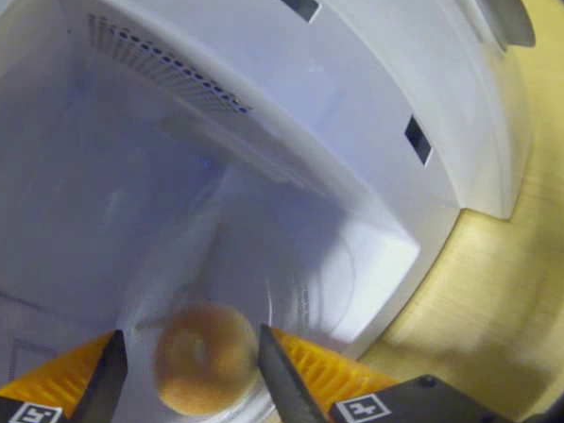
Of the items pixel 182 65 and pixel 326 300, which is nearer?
pixel 182 65

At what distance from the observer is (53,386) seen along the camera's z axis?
0.064 metres

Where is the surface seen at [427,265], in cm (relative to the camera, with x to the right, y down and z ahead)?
(8.9, 3.5, 16.5)

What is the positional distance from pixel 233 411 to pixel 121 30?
224mm

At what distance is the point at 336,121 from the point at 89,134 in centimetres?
17.0

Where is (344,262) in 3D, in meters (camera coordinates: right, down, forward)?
(0.037, 0.032, 0.171)

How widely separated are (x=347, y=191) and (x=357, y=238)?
0.182 ft

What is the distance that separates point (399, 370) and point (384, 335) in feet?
0.098

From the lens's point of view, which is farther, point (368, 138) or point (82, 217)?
point (82, 217)

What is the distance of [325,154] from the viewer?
9.6cm

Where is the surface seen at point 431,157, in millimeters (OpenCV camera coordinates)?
(69, -26, 125)

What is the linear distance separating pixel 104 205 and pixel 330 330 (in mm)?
180

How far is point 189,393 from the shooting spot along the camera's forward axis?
12.0 centimetres

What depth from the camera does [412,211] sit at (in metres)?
0.130

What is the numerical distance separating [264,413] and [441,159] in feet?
0.594

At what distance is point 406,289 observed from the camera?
0.159 m

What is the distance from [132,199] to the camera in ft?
0.669

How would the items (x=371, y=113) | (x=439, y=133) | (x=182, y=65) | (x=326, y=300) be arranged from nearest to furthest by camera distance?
(x=182, y=65), (x=371, y=113), (x=439, y=133), (x=326, y=300)

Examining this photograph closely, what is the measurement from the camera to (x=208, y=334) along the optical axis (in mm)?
133

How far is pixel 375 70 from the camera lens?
0.290ft

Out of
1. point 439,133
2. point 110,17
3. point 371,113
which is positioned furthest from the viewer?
point 439,133

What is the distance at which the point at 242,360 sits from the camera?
0.440ft
